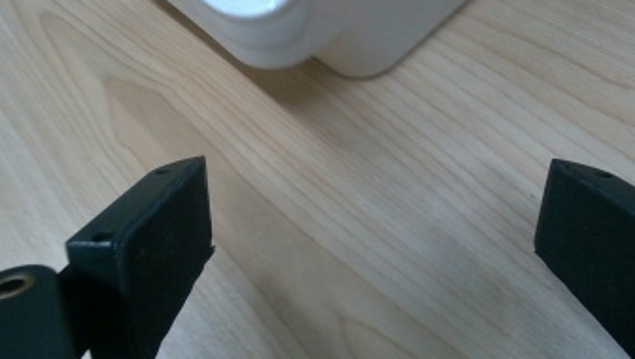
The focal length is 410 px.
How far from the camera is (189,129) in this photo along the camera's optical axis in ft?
0.48

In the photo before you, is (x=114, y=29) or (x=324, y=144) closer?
(x=324, y=144)

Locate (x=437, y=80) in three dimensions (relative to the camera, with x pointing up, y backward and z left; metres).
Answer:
(0.037, -0.149, -0.045)

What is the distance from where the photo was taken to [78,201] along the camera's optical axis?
0.14 m

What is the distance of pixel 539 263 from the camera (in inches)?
4.52

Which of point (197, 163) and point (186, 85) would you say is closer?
point (197, 163)

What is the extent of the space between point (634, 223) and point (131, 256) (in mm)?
81

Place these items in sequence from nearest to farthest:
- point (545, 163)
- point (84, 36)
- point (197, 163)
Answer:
point (197, 163), point (545, 163), point (84, 36)

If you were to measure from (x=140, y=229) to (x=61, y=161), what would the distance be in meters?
0.10

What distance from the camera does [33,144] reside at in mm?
150

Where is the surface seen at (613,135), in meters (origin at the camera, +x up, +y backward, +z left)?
(0.015, -0.132, -0.099)

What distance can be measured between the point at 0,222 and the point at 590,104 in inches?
7.93

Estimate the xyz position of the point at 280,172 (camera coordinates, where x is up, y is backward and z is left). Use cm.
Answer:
(0.2, -13.6, 1.2)

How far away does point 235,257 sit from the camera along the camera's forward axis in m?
0.12

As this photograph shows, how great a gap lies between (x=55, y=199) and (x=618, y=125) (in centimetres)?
19.0

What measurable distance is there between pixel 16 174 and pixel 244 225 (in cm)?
8.5

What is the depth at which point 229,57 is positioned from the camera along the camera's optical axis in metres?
0.16

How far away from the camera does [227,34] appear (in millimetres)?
100

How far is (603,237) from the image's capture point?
7.3cm

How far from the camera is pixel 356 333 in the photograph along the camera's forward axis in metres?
0.11

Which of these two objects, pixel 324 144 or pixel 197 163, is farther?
pixel 324 144

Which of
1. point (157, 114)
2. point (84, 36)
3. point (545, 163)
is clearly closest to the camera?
point (545, 163)

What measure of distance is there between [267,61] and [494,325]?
91 millimetres
